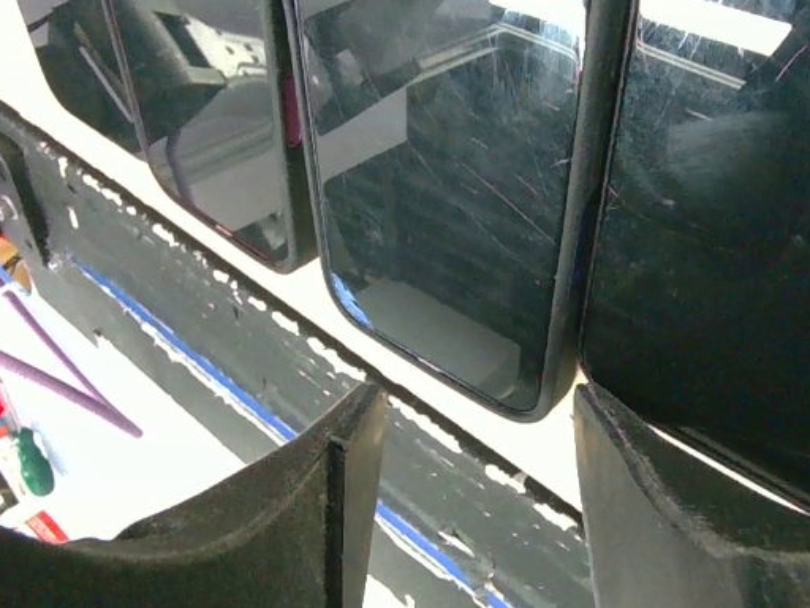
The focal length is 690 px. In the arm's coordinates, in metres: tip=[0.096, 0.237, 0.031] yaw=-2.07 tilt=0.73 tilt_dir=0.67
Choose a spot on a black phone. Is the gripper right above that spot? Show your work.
Black phone: at (154, 11)
Going straight down, the gripper lands at: (510, 369)
Offset right in the image ≈ -0.114 m
Offset up in the image ≈ 0.062 m
Image right, in the arm's axes = (cos(yaw), sin(yaw)) = (cos(-2.07), sin(-2.07)) = (-0.479, -0.878)
Image up, in the arm's axes = (-sin(yaw), cos(yaw)) = (0.878, -0.479)
Move = offset right × image right + offset up × image up = -0.114 × (-0.479, -0.878) + 0.062 × (0.878, -0.479) = (0.109, 0.070) m
Goal = tip + move = (0.096, 0.237) + (0.109, 0.070) = (0.205, 0.307) m
Length of the move = √(0.109² + 0.070²) = 0.130 m
Lined up (within 0.02 m)? 0.130 ≥ 0.02, so no
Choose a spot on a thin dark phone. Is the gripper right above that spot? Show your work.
Thin dark phone: at (442, 19)
Going straight down, the gripper lands at: (510, 369)
Offset right in the image ≈ -0.016 m
Offset up in the image ≈ 0.072 m
Image right, in the arm's axes = (cos(yaw), sin(yaw)) = (cos(-2.07), sin(-2.07)) = (-0.479, -0.878)
Image up, in the arm's axes = (-sin(yaw), cos(yaw)) = (0.878, -0.479)
Move = offset right × image right + offset up × image up = -0.016 × (-0.479, -0.878) + 0.072 × (0.878, -0.479) = (0.071, -0.020) m
Goal = tip + move = (0.096, 0.237) + (0.071, -0.020) = (0.167, 0.217) m
Length of the move = √(0.071² + (-0.020)²) = 0.074 m
Lined up (within 0.02 m)? 0.074 ≥ 0.02, so no
